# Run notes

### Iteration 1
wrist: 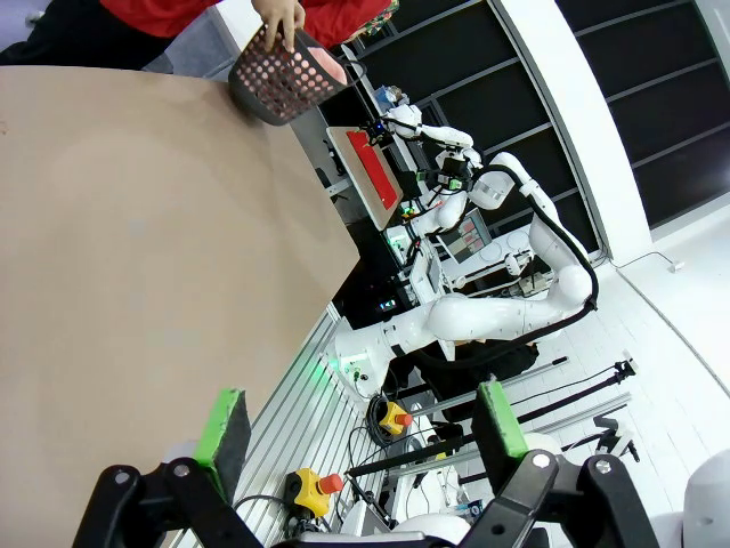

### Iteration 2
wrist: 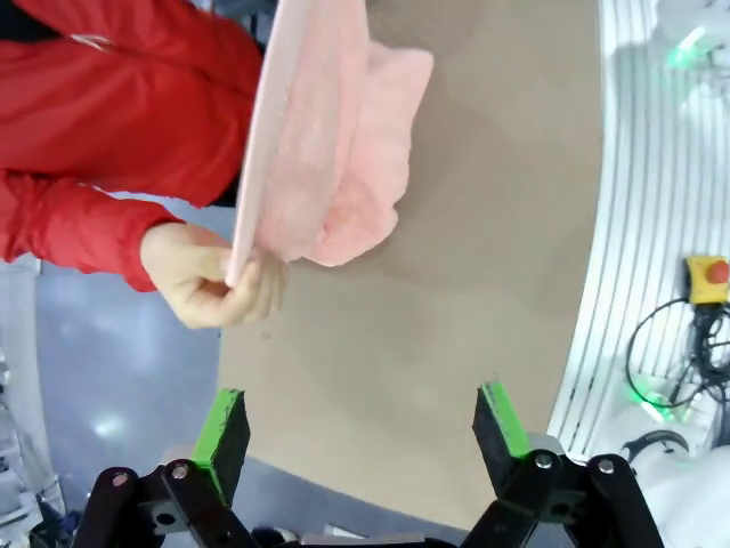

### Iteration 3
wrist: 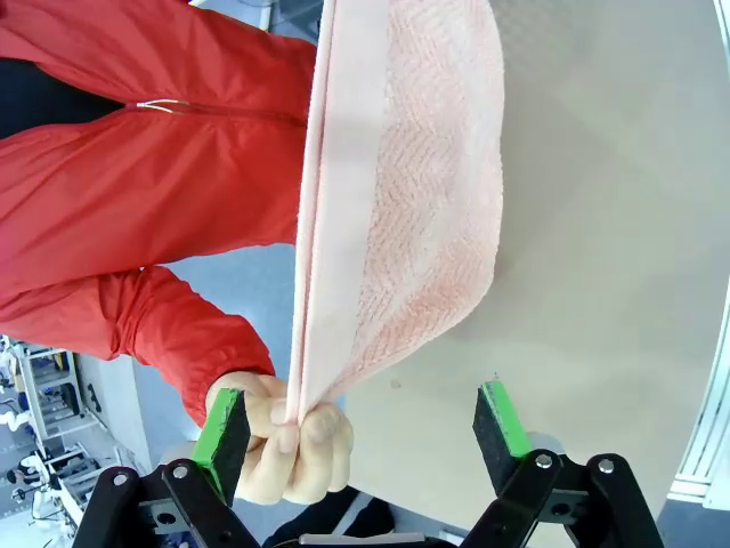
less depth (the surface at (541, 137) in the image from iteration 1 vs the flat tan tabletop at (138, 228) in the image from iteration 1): The flat tan tabletop at (138, 228) in the image from iteration 1
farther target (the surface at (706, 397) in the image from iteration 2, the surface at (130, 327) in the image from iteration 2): The surface at (130, 327) in the image from iteration 2

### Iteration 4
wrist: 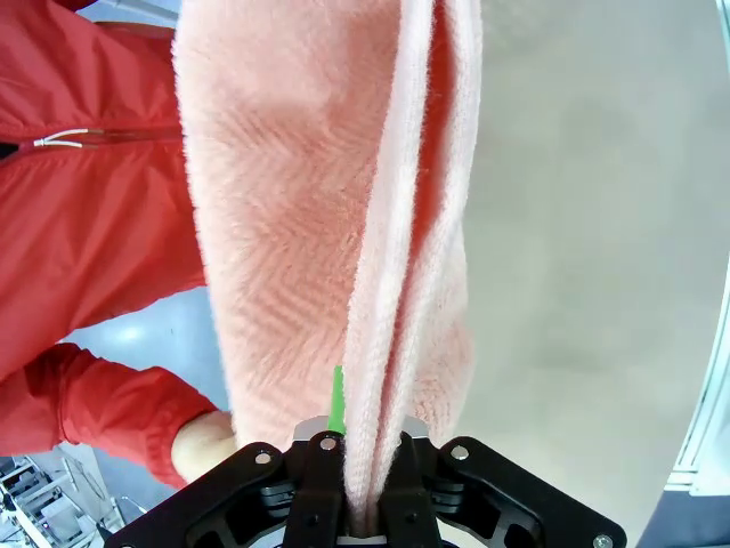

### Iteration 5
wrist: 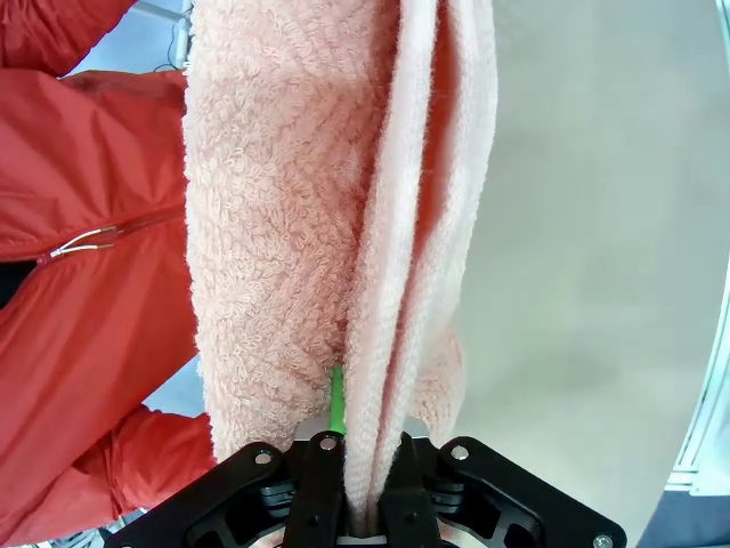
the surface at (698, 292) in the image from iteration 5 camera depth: 39 cm
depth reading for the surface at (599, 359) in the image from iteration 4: 46 cm
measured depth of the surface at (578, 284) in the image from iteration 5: 45 cm
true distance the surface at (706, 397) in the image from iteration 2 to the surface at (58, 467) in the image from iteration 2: 424 cm
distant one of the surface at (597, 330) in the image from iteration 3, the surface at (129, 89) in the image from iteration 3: The surface at (597, 330) in the image from iteration 3
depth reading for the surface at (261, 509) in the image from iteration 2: 192 cm
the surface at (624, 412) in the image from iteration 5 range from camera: 45 cm
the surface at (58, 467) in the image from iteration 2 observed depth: 270 cm
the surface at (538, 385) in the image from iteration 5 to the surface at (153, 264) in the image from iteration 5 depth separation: 10 cm
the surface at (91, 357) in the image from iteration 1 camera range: 36 cm
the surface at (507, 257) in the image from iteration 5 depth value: 48 cm
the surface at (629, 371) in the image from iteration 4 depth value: 44 cm
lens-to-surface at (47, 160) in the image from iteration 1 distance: 38 cm
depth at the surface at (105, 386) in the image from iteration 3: 354 cm
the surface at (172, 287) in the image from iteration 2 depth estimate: 34 cm
